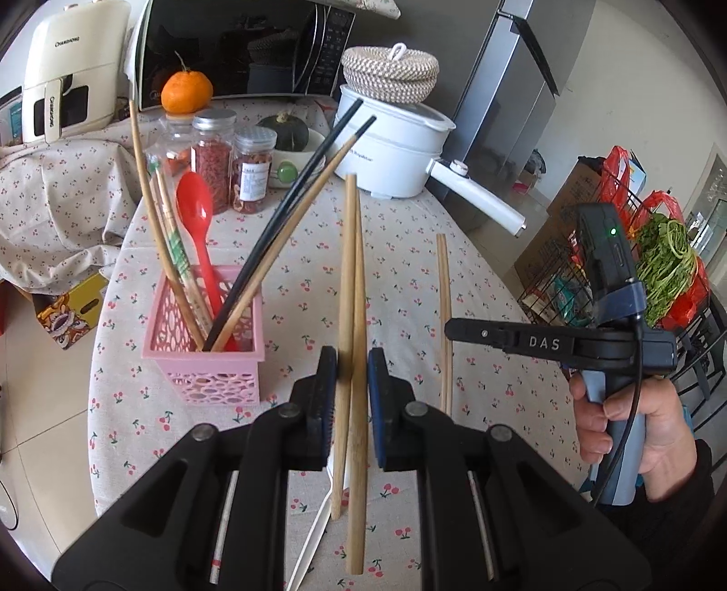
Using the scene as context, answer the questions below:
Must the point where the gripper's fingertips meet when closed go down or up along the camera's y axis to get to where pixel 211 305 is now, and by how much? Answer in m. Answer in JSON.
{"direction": "up", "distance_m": 0.020}

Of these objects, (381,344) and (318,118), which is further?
(318,118)

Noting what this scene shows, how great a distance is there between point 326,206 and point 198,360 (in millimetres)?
361

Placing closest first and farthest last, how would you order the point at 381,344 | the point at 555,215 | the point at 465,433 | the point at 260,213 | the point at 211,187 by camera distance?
the point at 465,433 → the point at 381,344 → the point at 211,187 → the point at 260,213 → the point at 555,215

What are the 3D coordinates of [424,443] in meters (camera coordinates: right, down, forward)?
(0.020, 0.043, 0.066)

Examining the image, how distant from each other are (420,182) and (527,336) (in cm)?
44.1

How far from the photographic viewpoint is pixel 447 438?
6.5 centimetres

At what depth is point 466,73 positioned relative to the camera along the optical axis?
47.2 centimetres

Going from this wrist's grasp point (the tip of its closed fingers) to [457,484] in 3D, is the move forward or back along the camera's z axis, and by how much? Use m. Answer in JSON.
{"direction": "back", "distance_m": 0.082}

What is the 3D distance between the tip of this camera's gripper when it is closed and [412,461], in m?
0.068

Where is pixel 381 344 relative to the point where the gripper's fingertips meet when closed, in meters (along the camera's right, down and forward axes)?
(0.034, 0.029, 0.170)

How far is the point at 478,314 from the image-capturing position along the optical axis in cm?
37.5

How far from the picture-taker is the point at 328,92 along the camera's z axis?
56.1cm

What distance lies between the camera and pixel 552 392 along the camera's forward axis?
0.299 meters

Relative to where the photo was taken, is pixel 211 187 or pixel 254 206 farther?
pixel 254 206

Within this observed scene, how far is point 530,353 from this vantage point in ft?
0.429

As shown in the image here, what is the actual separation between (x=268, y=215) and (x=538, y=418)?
1.536 ft

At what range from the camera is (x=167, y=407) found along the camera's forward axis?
188 mm

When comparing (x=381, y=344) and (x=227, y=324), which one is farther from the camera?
(x=381, y=344)

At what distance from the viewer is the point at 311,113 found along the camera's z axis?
0.627 meters

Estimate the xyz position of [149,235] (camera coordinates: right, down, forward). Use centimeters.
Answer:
(-27.1, -6.7, 30.0)

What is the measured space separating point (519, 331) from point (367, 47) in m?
0.533

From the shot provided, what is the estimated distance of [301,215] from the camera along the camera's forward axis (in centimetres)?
16.1

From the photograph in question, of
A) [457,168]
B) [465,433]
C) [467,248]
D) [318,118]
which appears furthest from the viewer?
[318,118]

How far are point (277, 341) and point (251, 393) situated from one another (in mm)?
79

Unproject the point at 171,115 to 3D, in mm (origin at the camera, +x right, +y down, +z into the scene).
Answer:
(-273, -258, 298)

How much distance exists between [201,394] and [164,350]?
52 mm
